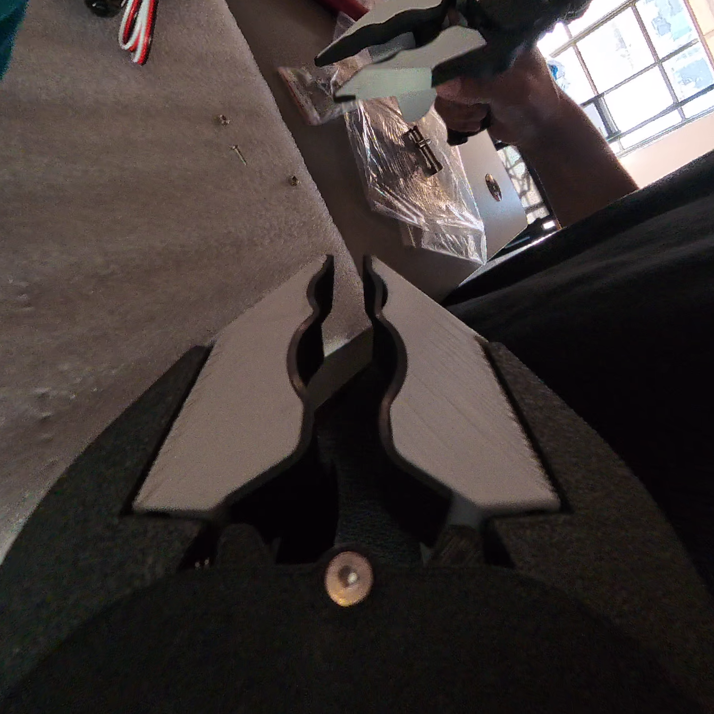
Which would the camera see as farther away: pixel (263,202) or the foam mat at (66,233)? Tell me briefly.
Answer: Of the two, pixel (263,202) and the foam mat at (66,233), the farther is pixel (263,202).
Find out if the larger plastic bag at (419,177) is farther than 54 cm from the camera
Answer: no
Could you estimate how far pixel (610,18) is from the camera? Tell me briefly.
Answer: The camera sees pixel (610,18) at a depth of 432 cm.
What's the camera's distance to pixel (658,271)? Tell me briefly.
Answer: Pixel (658,271) sits 19 cm from the camera.
